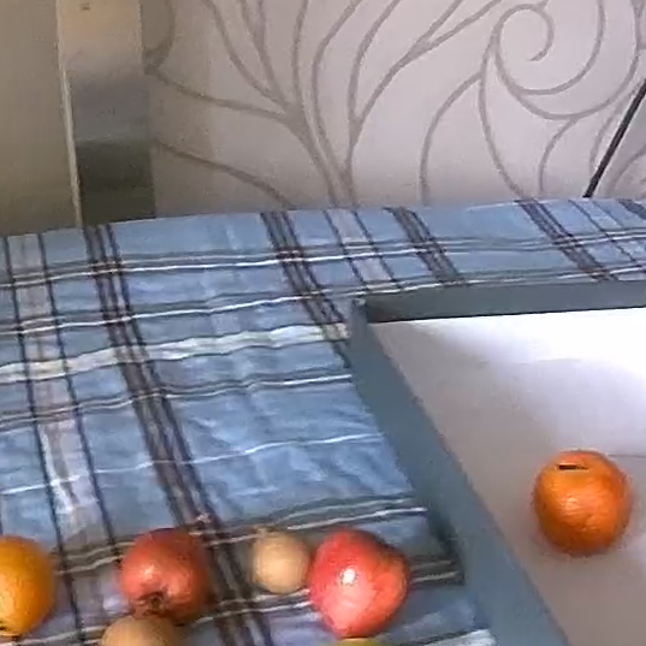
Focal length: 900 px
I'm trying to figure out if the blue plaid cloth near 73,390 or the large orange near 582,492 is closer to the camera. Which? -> the large orange
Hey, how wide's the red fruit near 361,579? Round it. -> 3 centimeters
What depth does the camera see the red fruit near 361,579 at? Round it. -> 28 centimeters
